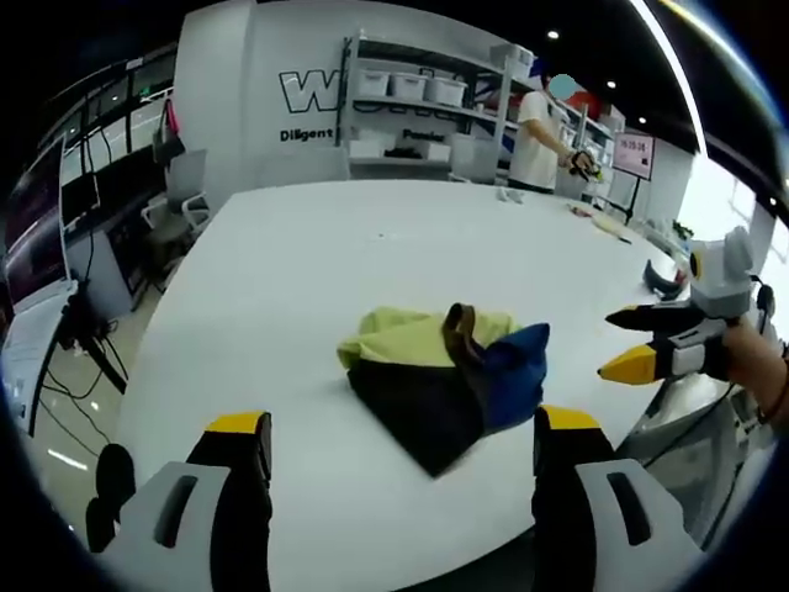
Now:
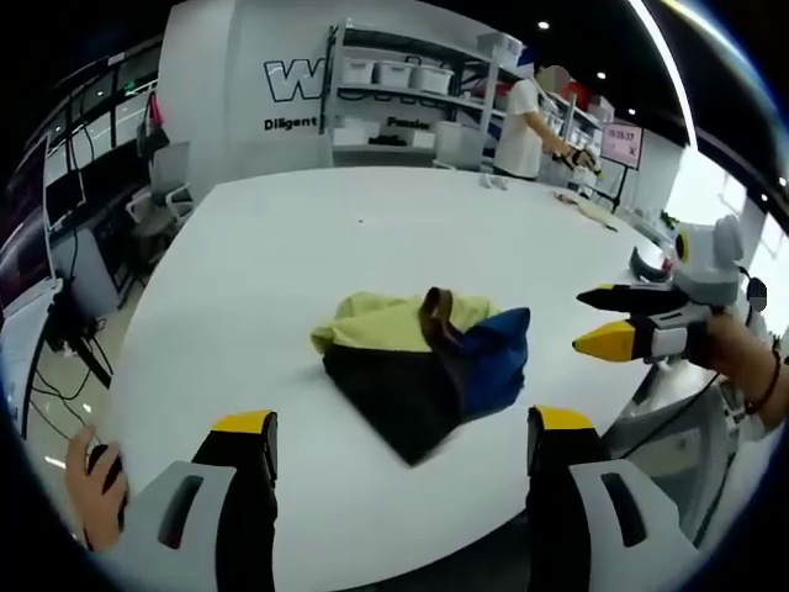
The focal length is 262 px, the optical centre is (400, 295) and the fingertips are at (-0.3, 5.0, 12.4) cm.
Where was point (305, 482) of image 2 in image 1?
[325, 493]
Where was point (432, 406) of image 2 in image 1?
[454, 420]
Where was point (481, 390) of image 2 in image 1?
[502, 404]
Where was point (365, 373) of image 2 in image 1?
[391, 387]
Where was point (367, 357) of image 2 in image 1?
[394, 371]
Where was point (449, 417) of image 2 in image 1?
[471, 431]
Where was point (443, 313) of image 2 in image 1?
[465, 329]
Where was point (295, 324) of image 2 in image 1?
[318, 339]
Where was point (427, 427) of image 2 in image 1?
[450, 441]
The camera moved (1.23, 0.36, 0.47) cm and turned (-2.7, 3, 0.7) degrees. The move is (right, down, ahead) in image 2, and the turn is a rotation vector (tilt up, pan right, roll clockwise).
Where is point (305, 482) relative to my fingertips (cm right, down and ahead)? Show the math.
Match in image 1: (325, 493)
Lens distortion: too large to triangulate
Estimated depth ≈ 17.6 cm
Right of the camera ≈ -8.4 cm
Down from the camera ≈ 16.5 cm
Offset = (right, down, depth) - fingertips = (-8.4, 16.5, 17.6) - (-0.3, 5.0, 12.4) = (-8.1, 11.5, 5.2) cm
Would the fingertips close on that exact spot? no
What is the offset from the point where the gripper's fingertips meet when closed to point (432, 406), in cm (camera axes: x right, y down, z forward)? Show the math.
Match in image 1: (454, 420)
Lens distortion: small
Without the rotation = (454, 420) rotated by (2.7, -3, -0.7) degrees = (440, 404)
Parallax in x = 440 - 432 = 8 px, too small to triangulate
Estimated depth ≈ 23.3 cm
Right of the camera ≈ 3.0 cm
Down from the camera ≈ 10.6 cm
Offset = (right, down, depth) - fingertips = (3.0, 10.6, 23.3) - (-0.3, 5.0, 12.4) = (3.3, 5.6, 10.9) cm
Would the fingertips close on that exact spot? no
